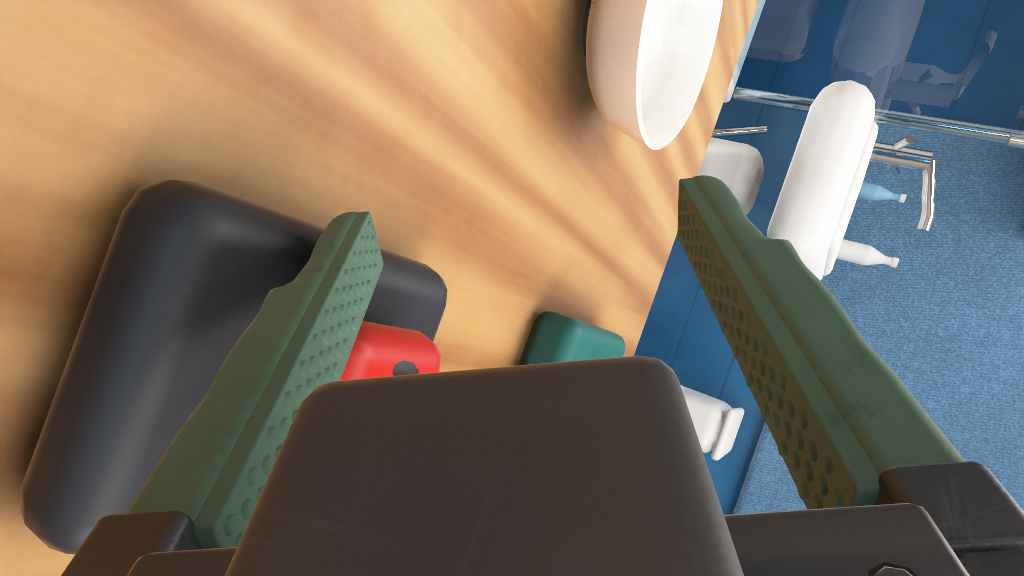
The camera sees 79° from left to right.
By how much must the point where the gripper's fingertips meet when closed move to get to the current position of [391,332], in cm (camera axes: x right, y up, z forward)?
(-3.7, -3.0, 0.3)

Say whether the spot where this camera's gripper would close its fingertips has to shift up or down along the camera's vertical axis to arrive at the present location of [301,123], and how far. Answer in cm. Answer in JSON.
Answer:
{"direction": "up", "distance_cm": 3.1}

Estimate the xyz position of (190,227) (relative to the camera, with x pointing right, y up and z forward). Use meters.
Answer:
(-0.070, 0.013, 0.136)

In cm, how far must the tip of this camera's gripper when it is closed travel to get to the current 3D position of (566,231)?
21.1

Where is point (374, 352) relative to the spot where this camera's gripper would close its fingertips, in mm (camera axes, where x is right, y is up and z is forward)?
(-39, -34, -9)

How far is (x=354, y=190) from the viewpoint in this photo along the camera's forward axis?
21.1cm

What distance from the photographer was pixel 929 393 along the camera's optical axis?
2.163m

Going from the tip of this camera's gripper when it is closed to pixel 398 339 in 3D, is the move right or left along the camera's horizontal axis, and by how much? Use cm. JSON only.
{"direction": "left", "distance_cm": 3.5}

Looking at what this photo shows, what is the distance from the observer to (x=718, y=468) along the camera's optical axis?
2.472 m

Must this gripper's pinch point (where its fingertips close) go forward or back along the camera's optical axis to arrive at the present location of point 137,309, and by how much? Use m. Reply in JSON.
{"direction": "back", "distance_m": 0.034}

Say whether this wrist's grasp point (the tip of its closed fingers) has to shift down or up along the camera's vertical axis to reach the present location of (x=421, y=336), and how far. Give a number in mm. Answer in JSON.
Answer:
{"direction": "down", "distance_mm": 32}

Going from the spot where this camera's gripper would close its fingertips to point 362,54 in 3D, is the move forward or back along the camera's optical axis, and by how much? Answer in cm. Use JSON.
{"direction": "forward", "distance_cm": 2.8}

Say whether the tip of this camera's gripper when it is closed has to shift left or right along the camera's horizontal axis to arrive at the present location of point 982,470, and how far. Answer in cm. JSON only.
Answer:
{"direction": "right", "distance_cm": 5.2}

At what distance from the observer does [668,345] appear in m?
2.630

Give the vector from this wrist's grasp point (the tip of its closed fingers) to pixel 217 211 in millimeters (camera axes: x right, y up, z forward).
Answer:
(-70, 0, -27)

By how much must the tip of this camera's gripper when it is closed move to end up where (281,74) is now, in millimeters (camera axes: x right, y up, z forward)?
(-67, 42, 5)

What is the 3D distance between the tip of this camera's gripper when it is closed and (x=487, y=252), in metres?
0.134

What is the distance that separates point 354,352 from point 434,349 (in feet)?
0.119
